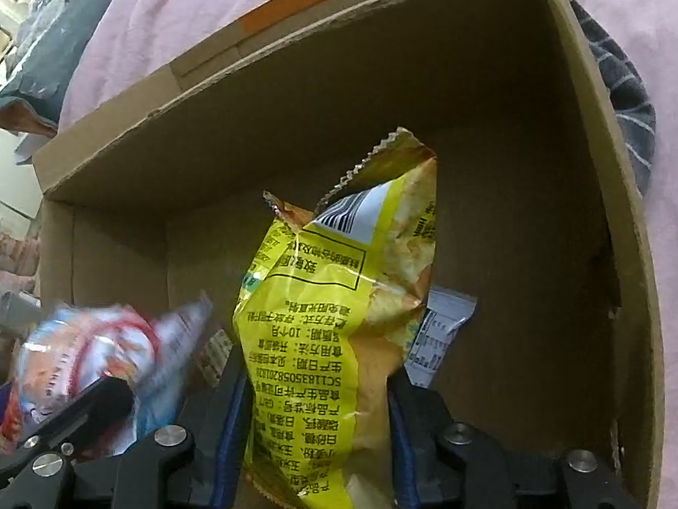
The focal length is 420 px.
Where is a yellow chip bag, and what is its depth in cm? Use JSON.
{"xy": [335, 329], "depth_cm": 9.5}
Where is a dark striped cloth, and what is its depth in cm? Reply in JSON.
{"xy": [628, 104], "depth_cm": 15.6}
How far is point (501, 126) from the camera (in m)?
0.18
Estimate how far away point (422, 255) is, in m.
0.11
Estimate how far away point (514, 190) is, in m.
0.18
